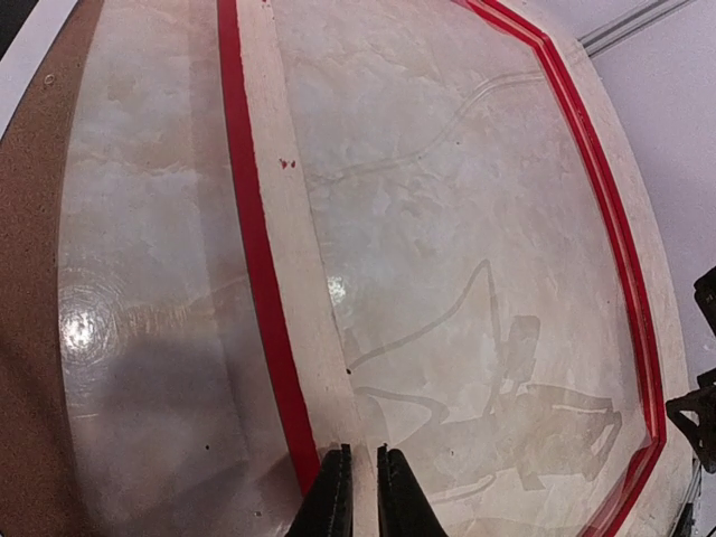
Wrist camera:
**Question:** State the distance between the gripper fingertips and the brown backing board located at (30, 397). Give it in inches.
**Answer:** 3.5 in

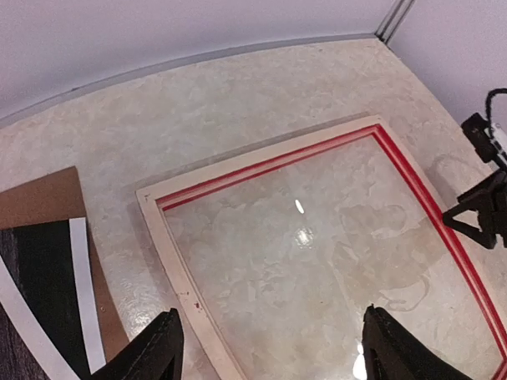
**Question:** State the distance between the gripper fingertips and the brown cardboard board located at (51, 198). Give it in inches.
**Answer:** 10.2 in

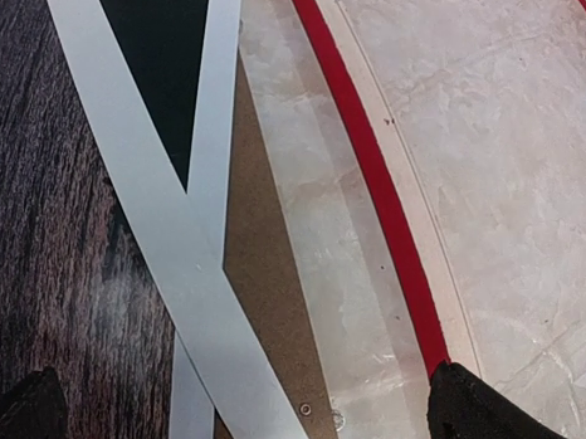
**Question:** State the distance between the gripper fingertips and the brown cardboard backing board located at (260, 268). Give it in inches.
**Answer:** 3.1 in

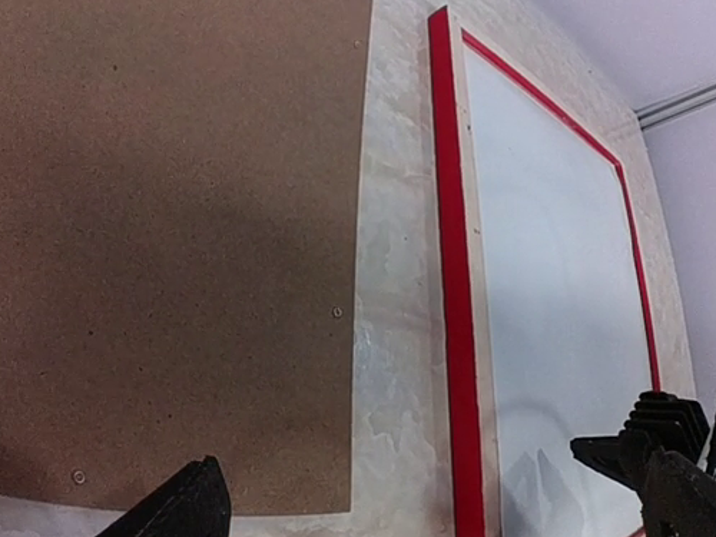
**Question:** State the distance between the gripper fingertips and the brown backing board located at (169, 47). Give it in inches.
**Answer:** 8.2 in

